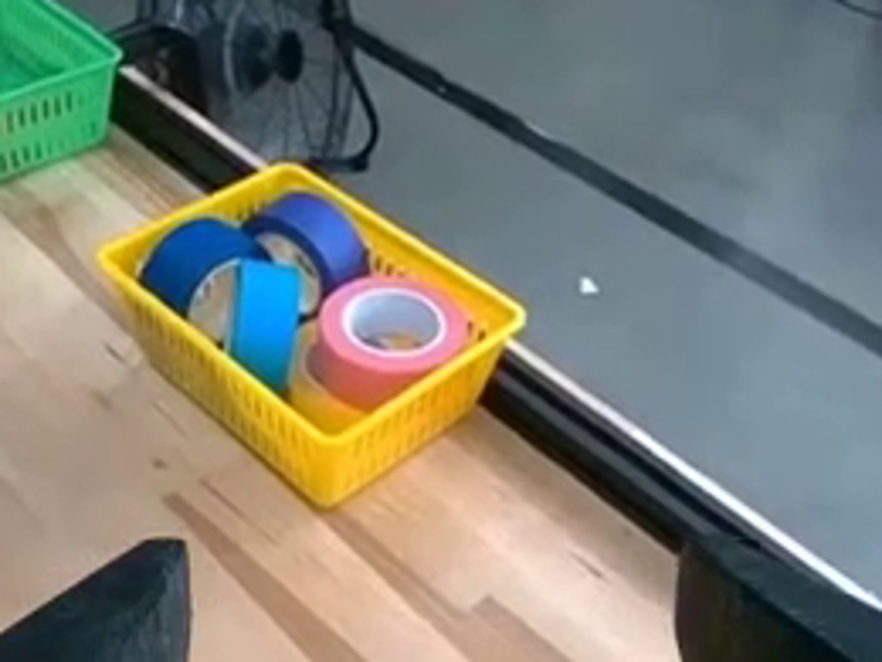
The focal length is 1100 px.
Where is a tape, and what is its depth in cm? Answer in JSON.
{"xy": [388, 320], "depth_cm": 45.4}
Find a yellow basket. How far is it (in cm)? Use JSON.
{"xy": [320, 460], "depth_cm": 41.1}
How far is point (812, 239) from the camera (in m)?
2.08
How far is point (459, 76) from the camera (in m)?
2.49
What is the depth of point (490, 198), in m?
2.14
